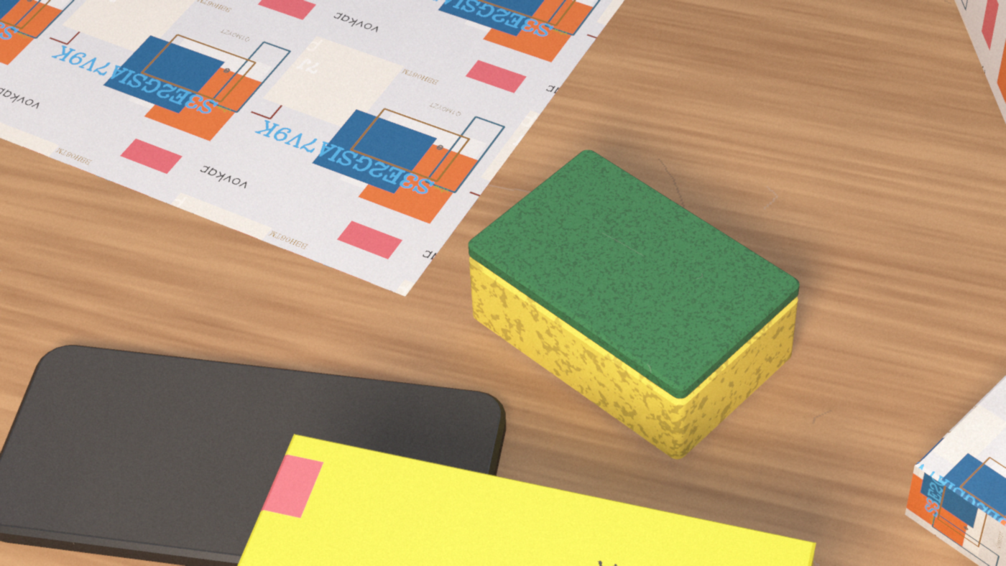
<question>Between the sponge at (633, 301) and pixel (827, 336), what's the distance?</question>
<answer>7.3 centimeters</answer>
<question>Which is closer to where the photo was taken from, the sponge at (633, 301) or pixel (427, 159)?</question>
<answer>the sponge at (633, 301)</answer>
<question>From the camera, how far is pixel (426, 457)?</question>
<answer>60.8 centimeters</answer>
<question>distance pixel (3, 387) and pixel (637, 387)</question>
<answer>20.0 centimeters</answer>
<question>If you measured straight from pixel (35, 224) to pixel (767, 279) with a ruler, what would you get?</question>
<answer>24.9 centimeters</answer>
